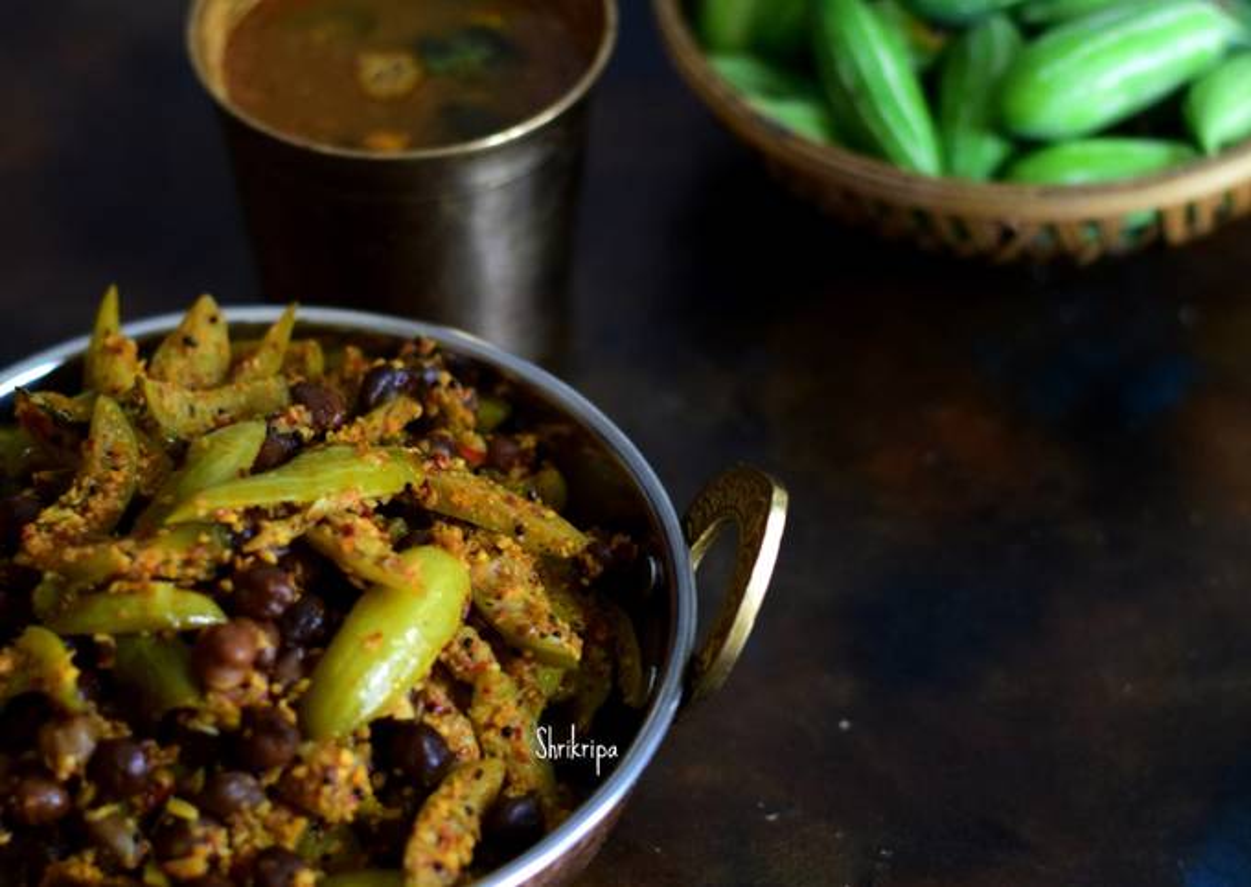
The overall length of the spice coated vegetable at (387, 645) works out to 36 millimetres.
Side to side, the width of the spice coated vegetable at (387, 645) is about 15 millimetres.
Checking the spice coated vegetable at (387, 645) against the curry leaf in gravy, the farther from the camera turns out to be the curry leaf in gravy.
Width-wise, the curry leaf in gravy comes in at 10 millimetres.
